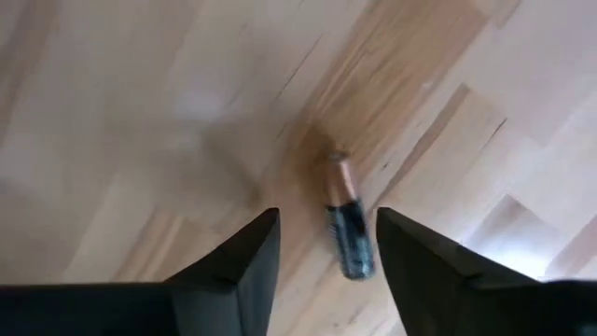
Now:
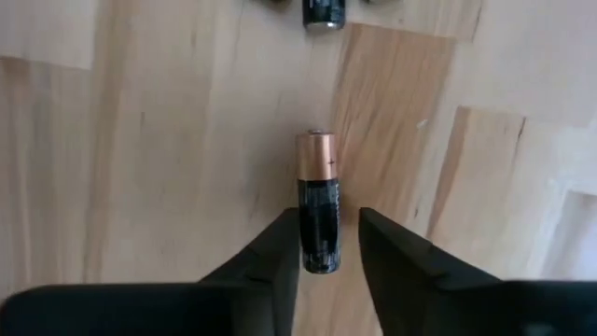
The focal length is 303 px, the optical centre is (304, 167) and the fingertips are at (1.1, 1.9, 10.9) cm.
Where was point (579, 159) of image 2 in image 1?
[526, 171]
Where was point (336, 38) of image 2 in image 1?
out of view
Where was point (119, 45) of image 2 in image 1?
out of view
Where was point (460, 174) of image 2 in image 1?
[436, 145]
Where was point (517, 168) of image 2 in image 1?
[480, 160]
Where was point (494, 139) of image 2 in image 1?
[476, 126]
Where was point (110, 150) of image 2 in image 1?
out of view
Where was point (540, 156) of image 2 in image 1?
[501, 157]
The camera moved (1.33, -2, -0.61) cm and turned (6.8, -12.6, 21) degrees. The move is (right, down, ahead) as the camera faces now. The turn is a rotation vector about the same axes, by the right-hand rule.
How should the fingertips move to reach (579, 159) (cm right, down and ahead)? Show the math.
In image 1: (526, 171)
Lens distortion: small
Corrected for the turn = (526, 171) rotated by (-6.8, 12.6, -21) degrees = (636, 100)
Disparity in y = 100 − 159 = -59 px
Pixels from centre = 100 − 167 = -67 px
Depth = (focal length × move down − pixels from centre × move ahead) ÷ disparity = (303 × (-2) − (-67) × (-0.61)) ÷ (-59) = (-606 − 40.87) ÷ (-59) = -646.87 ÷ (-59) = 11.0 cm
Right of the camera = (x − centre x) × depth ÷ focal length = (579 − 304) × 11.0 ÷ 303 = 10.0 cm
Down from the camera = (y − centre y) × depth ÷ focal length = (159 − 167) × 11.0 ÷ 303 = -0.3 cm
Offset = (right, down, depth) − fingertips = (10.0, -0.3, 11.0) − (1.1, 1.9, 10.9) = (8.9, -2.2, 0.1) cm
Between the fingers? no
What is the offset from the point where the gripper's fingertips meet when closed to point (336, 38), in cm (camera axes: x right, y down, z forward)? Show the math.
In image 1: out of view, so can't triangulate
Depth ≈ 10.4 cm
Right of the camera = (x − centre x) × depth ÷ focal length = (336 − 304) × 10.4 ÷ 303 = 1.1 cm
Down from the camera = (y − centre y) × depth ÷ focal length = (38 − 167) × 10.4 ÷ 303 = -4.4 cm
Offset = (right, down, depth) − fingertips = (1.1, -4.4, 10.4) − (1.1, 1.9, 10.9) = (0.0, -6.3, -0.5) cm
Between the fingers? no
